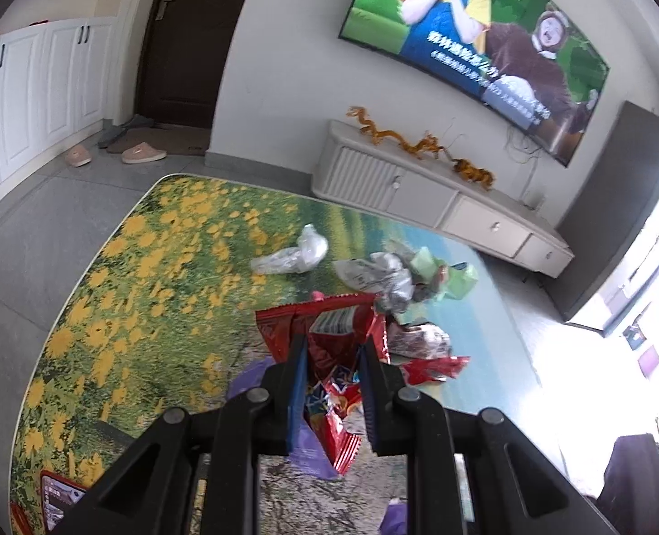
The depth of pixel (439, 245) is 46.9 centimetres.
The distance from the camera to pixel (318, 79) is 107.9 centimetres.
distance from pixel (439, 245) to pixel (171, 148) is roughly 165.6 centimetres
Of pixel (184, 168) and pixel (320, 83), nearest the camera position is pixel (320, 83).
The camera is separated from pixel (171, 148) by 140.7 centimetres.
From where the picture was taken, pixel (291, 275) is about 30.6 centimetres away.
